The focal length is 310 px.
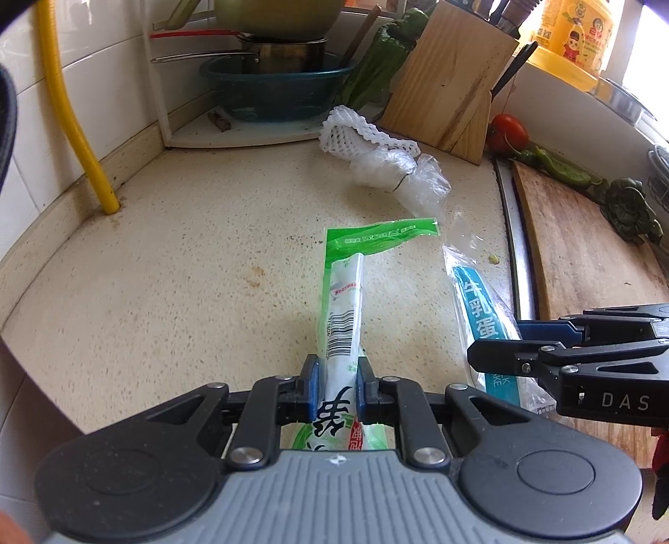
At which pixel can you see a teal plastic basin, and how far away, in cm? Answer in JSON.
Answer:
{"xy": [276, 89], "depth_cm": 31.1}

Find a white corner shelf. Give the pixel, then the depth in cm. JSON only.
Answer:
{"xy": [234, 136], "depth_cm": 33.8}

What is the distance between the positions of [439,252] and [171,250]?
0.760 ft

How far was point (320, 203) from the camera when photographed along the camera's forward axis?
286mm

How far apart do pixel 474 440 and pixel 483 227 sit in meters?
0.274

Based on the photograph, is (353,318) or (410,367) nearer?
(353,318)

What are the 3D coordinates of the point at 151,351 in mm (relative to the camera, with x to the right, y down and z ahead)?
(-127, 43, 182)

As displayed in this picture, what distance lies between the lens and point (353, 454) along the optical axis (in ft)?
0.200

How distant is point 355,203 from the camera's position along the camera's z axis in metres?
0.290

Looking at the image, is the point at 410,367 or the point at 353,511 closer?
the point at 353,511

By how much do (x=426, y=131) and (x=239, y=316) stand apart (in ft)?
1.141

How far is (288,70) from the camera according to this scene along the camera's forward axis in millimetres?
330

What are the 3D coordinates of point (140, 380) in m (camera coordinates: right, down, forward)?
(-0.130, 0.060, 0.169)

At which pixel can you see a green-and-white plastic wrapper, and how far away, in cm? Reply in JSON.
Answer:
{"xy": [343, 301], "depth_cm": 15.7}

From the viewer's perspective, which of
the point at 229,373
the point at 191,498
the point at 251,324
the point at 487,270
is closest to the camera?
the point at 191,498

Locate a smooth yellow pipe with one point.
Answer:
(71,116)

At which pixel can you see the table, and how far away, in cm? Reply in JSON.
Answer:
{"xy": [188, 272], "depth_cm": 22.4}

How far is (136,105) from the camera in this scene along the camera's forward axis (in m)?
0.268

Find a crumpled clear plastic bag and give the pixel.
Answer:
(401, 175)

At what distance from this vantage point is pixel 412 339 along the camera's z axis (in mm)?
206

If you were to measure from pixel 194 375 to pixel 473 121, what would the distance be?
414 mm

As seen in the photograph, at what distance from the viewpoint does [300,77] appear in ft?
0.963

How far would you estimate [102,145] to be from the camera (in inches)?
9.79
